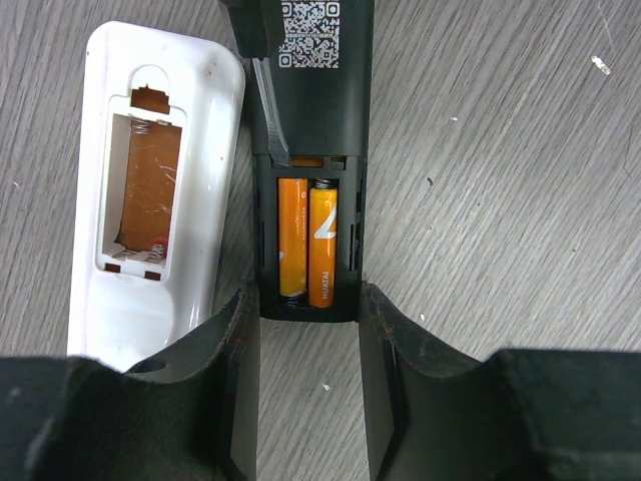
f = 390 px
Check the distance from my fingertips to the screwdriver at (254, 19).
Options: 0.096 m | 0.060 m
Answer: 0.096 m
